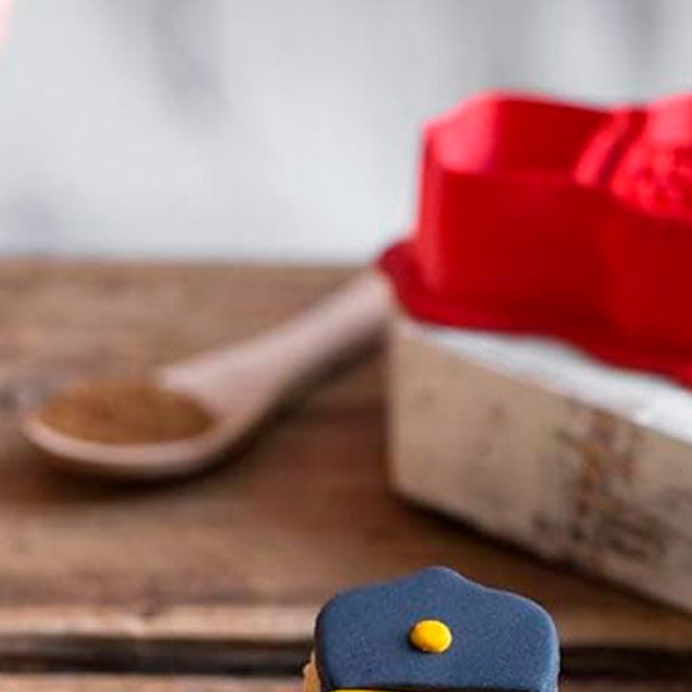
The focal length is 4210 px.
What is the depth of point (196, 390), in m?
0.75
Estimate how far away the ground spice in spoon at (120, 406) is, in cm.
75.0
